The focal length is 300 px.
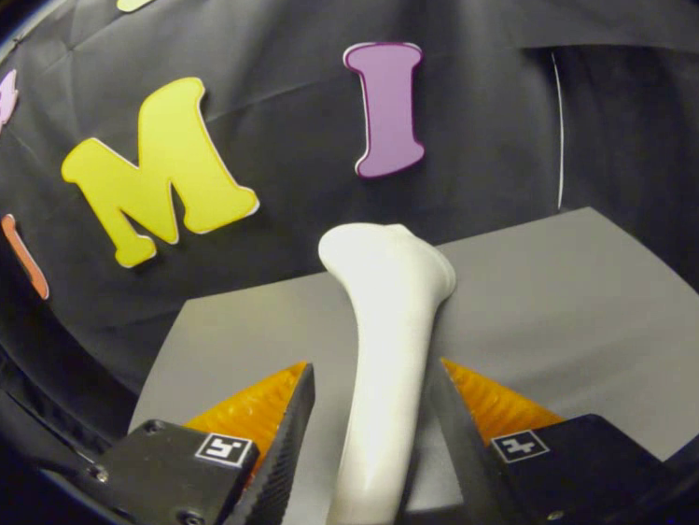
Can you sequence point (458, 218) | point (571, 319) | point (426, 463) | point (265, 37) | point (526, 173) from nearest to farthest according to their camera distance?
point (426, 463) < point (571, 319) < point (265, 37) < point (526, 173) < point (458, 218)

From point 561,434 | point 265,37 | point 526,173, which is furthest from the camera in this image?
point 526,173

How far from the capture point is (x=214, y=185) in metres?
0.49

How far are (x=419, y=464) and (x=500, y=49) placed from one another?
617mm

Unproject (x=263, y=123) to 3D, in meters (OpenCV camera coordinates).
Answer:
(-0.153, -0.268, 0.449)

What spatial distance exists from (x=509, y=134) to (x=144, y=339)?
40.31 inches

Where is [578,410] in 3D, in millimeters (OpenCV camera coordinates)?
(124, 99, 109)

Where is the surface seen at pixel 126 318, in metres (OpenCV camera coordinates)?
(-0.585, 0.173, 0.606)

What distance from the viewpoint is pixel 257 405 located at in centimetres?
10.5

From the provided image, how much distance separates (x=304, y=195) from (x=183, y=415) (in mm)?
467

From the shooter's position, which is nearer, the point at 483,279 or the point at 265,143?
the point at 483,279

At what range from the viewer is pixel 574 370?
0.433 feet

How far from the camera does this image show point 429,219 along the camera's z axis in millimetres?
599

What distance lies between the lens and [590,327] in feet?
0.49

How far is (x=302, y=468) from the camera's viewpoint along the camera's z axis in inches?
5.18

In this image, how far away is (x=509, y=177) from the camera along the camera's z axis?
19.70 inches

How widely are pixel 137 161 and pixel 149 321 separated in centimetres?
45.3

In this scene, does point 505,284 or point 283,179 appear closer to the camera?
point 505,284

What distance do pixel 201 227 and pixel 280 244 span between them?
0.549 feet

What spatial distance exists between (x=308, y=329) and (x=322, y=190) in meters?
0.38

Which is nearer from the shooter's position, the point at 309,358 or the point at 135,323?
the point at 309,358

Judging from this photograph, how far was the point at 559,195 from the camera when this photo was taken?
1.567 ft

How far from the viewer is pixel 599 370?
4.84 inches
